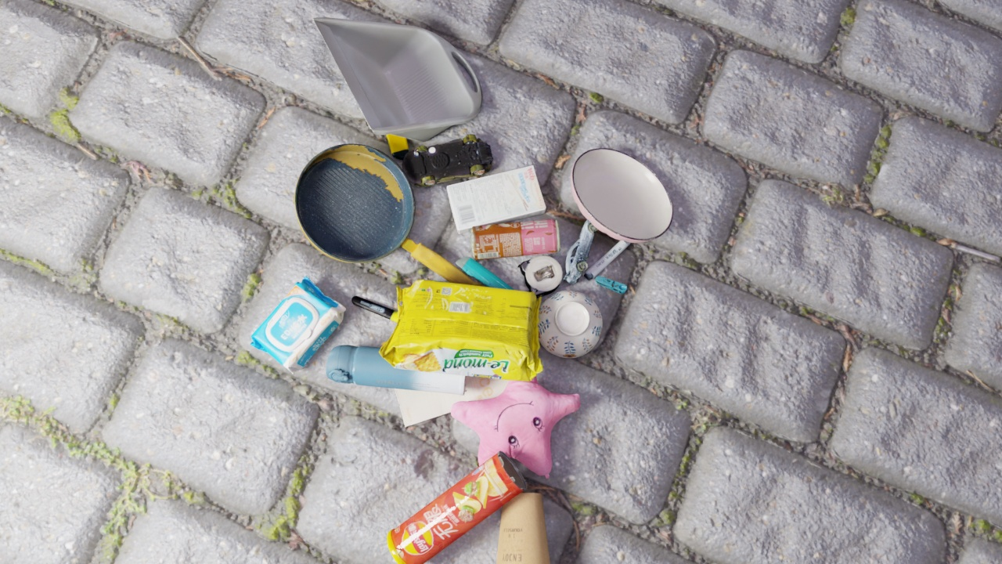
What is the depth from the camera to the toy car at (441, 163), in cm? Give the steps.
Edge pixels: (402, 169), (491, 151)
Physical size across the view: about 15.8 cm
Size in the image = sqrt((491 - 402)^2 + (169 - 151)^2) = 91 px
Focal length: about 720 px
Distance = focal length * physical size / size in the image = 720 * 15.8 / 91 = 125.0 cm
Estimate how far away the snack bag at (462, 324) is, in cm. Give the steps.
Edge pixels: (379, 349), (543, 368)
Physical size across the view: about 25.6 cm
Size in the image = sqrt((543 - 379)^2 + (368 - 349)^2) = 165 px
Distance = focal length * physical size / size in the image = 720 * 25.6 / 165 = 111.7 cm
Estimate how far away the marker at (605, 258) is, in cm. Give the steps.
Edge pixels: (586, 279), (626, 241)
Physical size across the view: about 9.4 cm
Size in the image = sqrt((626 - 586)^2 + (279 - 241)^2) = 55 px
Distance = focal length * physical size / size in the image = 720 * 9.4 / 55 = 123.1 cm
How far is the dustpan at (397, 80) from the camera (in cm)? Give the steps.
Edge pixels: (314, 19), (478, 113)
Physical size across the view: about 31.5 cm
Size in the image = sqrt((478 - 314)^2 + (113 - 19)^2) = 189 px
Distance = focal length * physical size / size in the image = 720 * 31.5 / 189 = 120.0 cm
